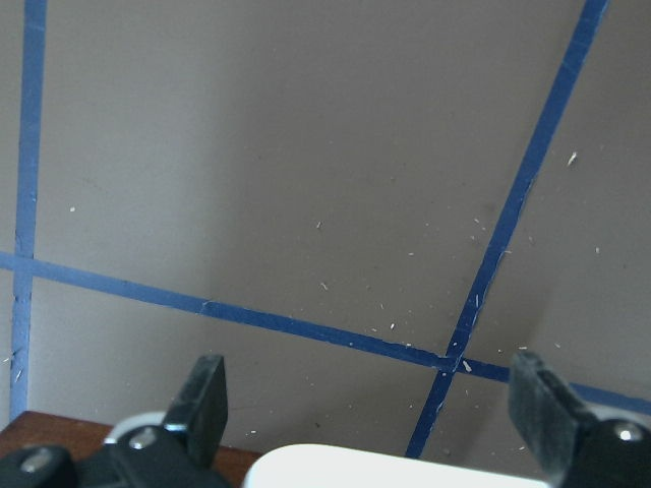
distant one of the surface at (617, 352), the white bar handle near (392, 470): the surface at (617, 352)
distant one of the surface at (441, 422), the surface at (519, 240): the surface at (441, 422)
sensor-to-surface at (251, 291) distance: 25.6 cm
camera depth of the surface at (623, 398): 27.5 cm
distance from camera to the surface at (90, 285): 25.6 cm
3D dist the surface at (623, 398) to the white bar handle near (392, 470): 17.1 cm
estimated depth of the surface at (111, 331): 26.5 cm
real distance the surface at (111, 331) to the surface at (90, 285): 2.9 cm
